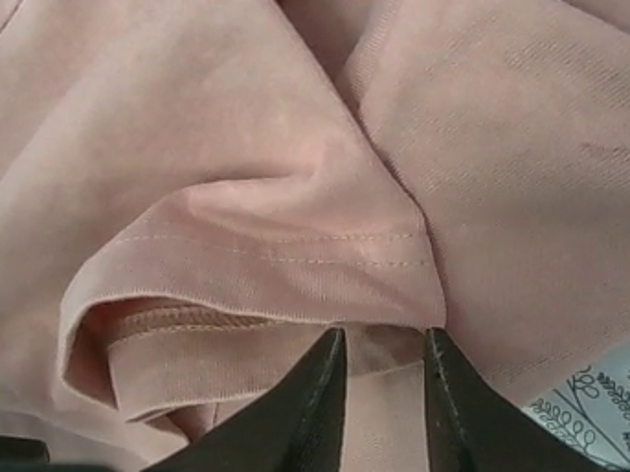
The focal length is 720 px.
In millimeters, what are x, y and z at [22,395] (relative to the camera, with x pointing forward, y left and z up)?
(231, 90, -49)

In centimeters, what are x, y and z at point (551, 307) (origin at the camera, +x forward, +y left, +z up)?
(14.1, -4.8, -1.4)

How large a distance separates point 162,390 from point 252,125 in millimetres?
64

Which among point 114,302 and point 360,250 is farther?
point 114,302

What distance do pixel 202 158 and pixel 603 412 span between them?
106 millimetres

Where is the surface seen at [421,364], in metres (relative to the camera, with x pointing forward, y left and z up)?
(0.160, -0.024, -0.029)

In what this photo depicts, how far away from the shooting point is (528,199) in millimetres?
133

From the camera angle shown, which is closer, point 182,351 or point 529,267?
point 529,267

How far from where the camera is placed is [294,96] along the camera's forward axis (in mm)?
148

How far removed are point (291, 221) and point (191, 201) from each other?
0.086 ft

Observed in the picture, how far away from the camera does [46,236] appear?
0.200m

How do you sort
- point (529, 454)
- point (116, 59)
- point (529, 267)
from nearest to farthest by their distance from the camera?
point (529, 454), point (529, 267), point (116, 59)

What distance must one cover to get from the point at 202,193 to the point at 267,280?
1.09 inches

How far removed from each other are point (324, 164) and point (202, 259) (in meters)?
0.034

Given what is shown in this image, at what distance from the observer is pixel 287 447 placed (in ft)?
0.281

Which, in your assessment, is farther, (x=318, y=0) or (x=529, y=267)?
(x=318, y=0)

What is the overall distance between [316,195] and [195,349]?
49 mm

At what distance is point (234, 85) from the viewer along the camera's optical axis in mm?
155

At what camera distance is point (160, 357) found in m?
0.173

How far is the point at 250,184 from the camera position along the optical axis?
16.2 cm

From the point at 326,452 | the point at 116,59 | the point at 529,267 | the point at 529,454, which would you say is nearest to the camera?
the point at 529,454

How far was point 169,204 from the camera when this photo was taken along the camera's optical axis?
0.172 m

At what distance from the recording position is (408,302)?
14.8 cm
